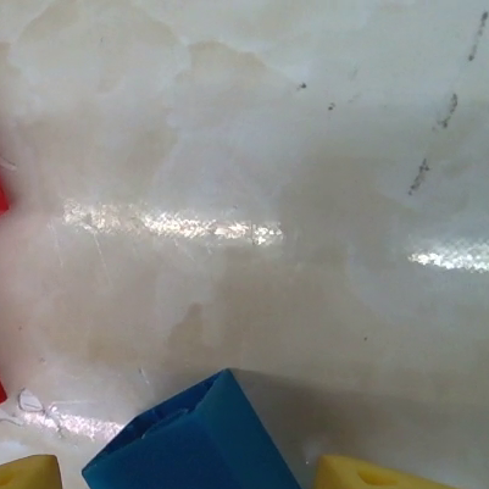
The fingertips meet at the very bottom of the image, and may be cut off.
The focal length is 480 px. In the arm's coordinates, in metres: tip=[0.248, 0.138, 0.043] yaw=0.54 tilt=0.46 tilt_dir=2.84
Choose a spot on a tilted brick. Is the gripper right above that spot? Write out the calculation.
Tilted brick: at (196, 488)
Spot straight below the gripper: (192, 470)
Offset right in the picture ≈ 0.000 m
Offset up in the picture ≈ -0.004 m
Picture right, in the arm's axes = (cos(yaw), sin(yaw)) = (cos(0.54), sin(0.54)) = (0.858, 0.514)
Picture up, in the arm's axes = (-sin(yaw), cos(yaw)) = (-0.514, 0.858)
Move = offset right · picture right + offset up · picture up = 0.000 · (0.858, 0.514) + (-0.004) · (-0.514, 0.858) = (0.002, -0.003) m
Target = tip + move = (0.248, 0.138) + (0.002, -0.003) = (0.250, 0.135) m
Distance to move = √(0.002² + (-0.003)²) = 0.004 m
Lined up (within 0.02 m)? 0.004 < 0.02, so yes
